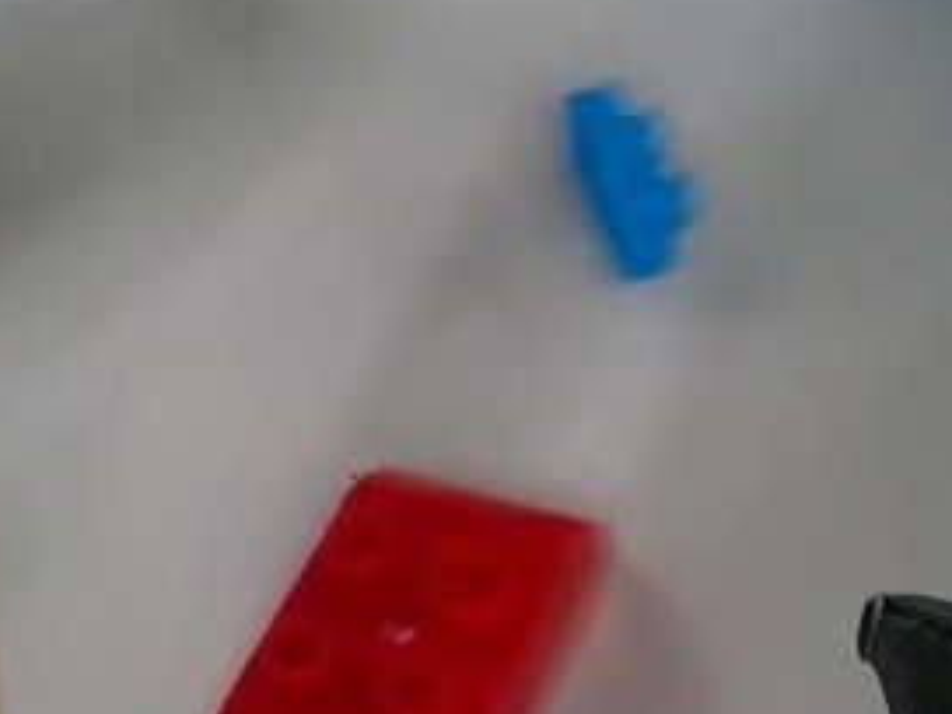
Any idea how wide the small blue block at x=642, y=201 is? Just about 0.5 inches.
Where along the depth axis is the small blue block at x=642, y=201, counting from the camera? Depth: 8.2 inches.
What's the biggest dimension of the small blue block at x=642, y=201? Roughly 1.2 inches at its longest.
